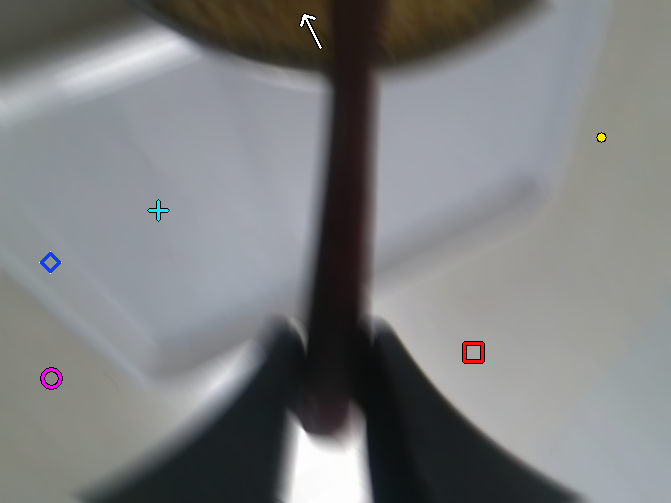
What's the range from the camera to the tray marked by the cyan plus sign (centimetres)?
Roughly 20.4 centimeters from the viewpoint.

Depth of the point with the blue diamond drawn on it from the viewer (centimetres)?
Around 19.8 centimeters.

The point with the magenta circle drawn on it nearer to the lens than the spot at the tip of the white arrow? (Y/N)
N

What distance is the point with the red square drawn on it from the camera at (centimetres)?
Its depth is about 48.4 centimeters.

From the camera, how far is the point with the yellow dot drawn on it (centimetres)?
That's 32.2 centimeters.

